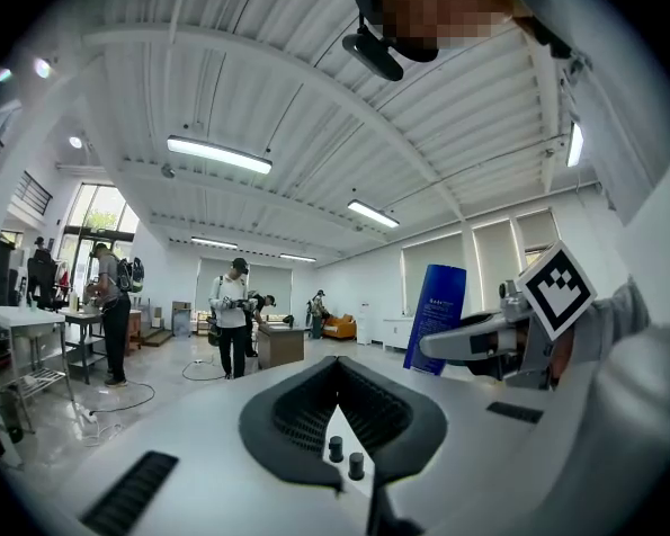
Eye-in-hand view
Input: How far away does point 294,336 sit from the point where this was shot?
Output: 212.9 centimeters
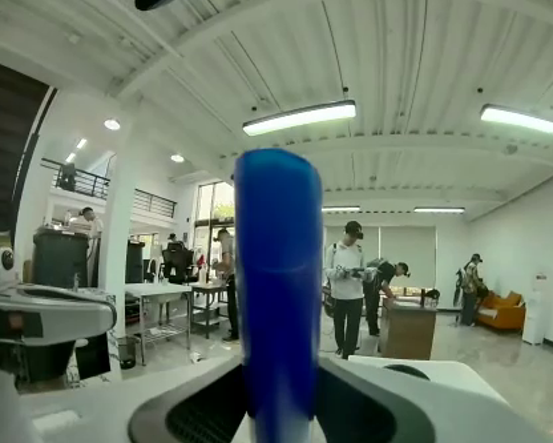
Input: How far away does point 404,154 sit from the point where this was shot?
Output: 275.6 centimeters
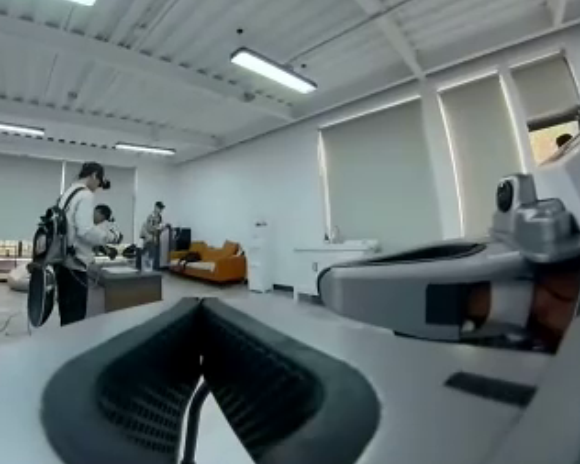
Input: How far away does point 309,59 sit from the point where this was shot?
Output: 277.5 centimeters
